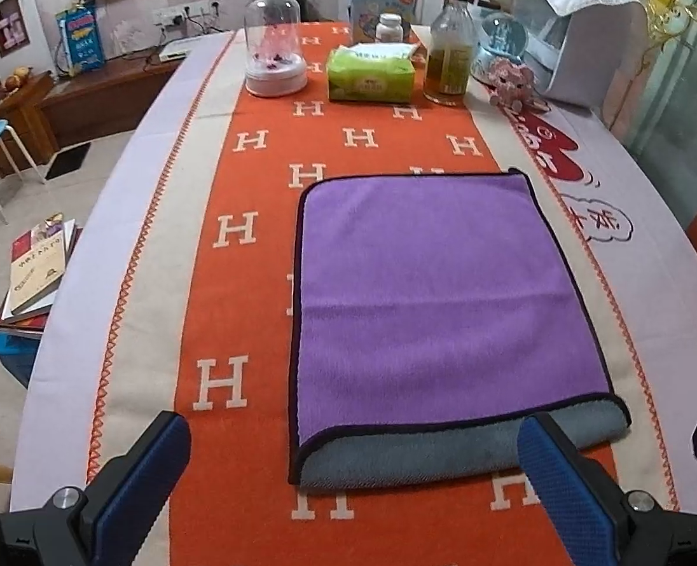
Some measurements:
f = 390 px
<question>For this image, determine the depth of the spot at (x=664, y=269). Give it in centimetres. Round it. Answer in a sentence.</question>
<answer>In this image, the depth of the spot at (x=664, y=269) is roughly 41 centimetres.</answer>
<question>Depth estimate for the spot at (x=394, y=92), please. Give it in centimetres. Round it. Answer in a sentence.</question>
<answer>From where the picture was taken, the spot at (x=394, y=92) is about 57 centimetres away.</answer>
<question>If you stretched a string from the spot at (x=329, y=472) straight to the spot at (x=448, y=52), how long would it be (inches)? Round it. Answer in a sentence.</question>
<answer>Measured in 3D, the distance from the spot at (x=329, y=472) to the spot at (x=448, y=52) is 23 inches.</answer>
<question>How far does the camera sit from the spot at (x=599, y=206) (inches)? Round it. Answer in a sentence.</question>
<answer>From the viewpoint of this photo, the spot at (x=599, y=206) is 18 inches away.</answer>
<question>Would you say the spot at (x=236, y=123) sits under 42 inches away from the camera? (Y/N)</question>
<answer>Y</answer>
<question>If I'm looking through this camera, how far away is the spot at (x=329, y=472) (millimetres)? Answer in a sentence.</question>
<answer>Measured from the camera, the spot at (x=329, y=472) is 252 millimetres away.</answer>
